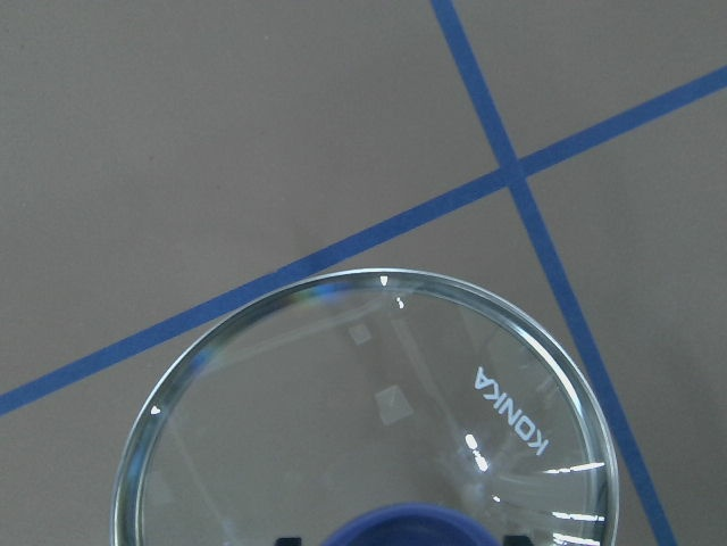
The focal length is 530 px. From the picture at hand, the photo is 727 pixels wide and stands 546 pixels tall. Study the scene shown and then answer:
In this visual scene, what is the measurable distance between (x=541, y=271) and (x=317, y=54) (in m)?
0.159

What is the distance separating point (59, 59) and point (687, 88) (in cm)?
31.6

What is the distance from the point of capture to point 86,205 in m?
0.268

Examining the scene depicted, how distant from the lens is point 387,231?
272 millimetres

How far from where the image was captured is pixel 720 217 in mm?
276

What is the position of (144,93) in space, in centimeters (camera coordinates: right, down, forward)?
(-10.9, -9.0, 26.2)

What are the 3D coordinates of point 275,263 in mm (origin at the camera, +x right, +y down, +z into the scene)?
(-46, -6, 274)

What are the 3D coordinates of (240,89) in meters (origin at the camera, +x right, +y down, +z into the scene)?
(-0.062, -0.093, 0.263)

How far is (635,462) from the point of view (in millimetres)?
288

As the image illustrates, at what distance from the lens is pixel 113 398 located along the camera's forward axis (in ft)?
0.918

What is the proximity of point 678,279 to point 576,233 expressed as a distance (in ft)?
0.200

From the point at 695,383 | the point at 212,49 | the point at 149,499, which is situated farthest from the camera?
the point at 695,383

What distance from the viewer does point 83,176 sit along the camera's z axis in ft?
0.874

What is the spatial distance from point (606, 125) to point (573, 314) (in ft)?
0.324

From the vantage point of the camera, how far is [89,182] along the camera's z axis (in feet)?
0.875

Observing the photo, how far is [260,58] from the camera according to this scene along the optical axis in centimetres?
26.2

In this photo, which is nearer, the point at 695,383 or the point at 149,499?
the point at 149,499

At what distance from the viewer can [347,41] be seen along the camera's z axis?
26.2 cm

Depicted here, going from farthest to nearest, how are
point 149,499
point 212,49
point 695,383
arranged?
point 695,383, point 212,49, point 149,499

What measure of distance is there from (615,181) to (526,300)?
7.6 centimetres

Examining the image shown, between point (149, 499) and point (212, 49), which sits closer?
point (149, 499)
